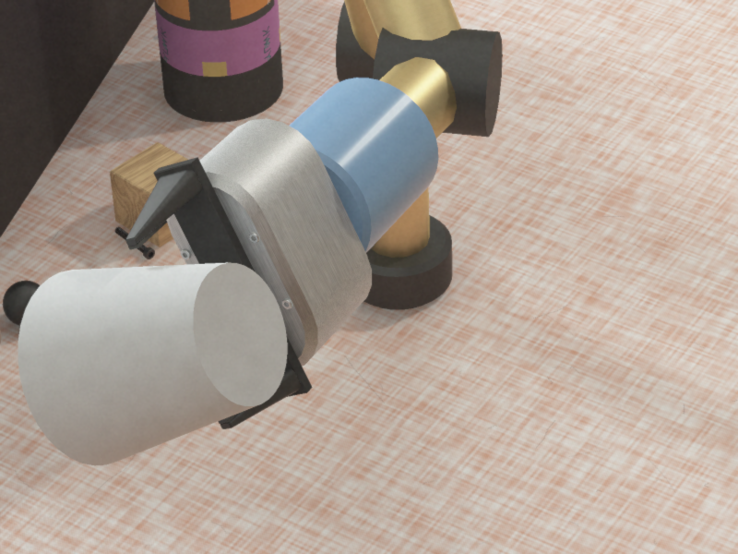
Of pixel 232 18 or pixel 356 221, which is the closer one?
pixel 356 221

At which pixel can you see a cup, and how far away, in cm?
(147, 355), 98.2 cm

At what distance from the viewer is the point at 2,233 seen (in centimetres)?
163.0

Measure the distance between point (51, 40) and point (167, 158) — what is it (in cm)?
12.7

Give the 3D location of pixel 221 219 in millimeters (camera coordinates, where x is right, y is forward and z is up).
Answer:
(-65, 1051, 25)

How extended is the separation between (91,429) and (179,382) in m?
0.053

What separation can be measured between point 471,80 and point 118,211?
48.4cm

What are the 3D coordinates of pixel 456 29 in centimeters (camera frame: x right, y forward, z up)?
(4.4, 122.1, 12.6)

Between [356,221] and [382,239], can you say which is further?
[382,239]

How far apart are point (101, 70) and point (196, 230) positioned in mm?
728

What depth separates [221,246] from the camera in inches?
41.60

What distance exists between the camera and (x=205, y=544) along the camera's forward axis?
4.580 ft

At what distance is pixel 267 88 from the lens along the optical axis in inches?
67.90

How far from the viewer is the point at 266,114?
173.0 centimetres

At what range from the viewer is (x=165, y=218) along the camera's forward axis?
102.8 cm

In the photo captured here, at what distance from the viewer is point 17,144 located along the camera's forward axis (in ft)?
5.350

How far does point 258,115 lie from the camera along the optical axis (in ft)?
5.673

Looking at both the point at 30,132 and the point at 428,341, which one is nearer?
the point at 428,341
